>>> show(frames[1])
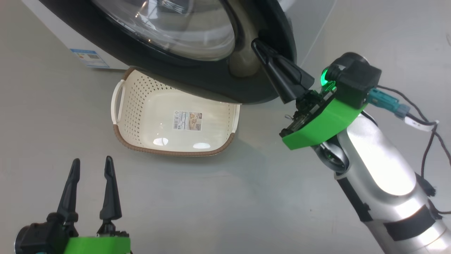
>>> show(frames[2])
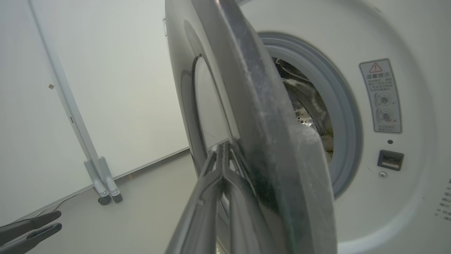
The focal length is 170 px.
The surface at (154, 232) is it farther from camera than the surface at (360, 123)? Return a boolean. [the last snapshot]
true
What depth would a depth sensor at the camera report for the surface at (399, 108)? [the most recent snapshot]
17.7 centimetres
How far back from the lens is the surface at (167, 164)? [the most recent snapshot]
131.2 centimetres
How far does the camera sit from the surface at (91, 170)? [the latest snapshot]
100.0 centimetres
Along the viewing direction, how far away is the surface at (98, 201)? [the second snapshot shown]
99.8 centimetres
